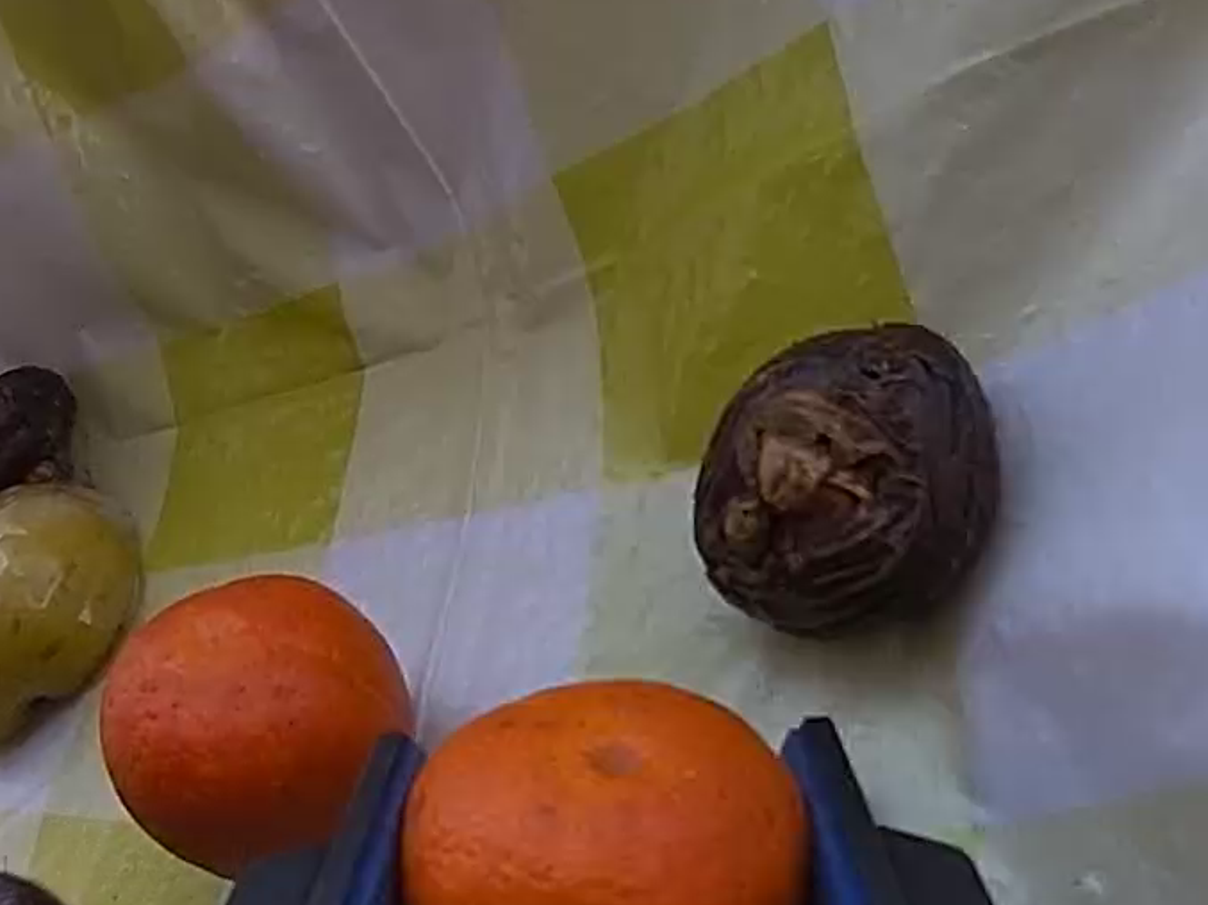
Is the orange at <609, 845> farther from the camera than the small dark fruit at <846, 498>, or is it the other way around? The small dark fruit is the more distant one.
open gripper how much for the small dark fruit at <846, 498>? It's about 1.5 inches across.
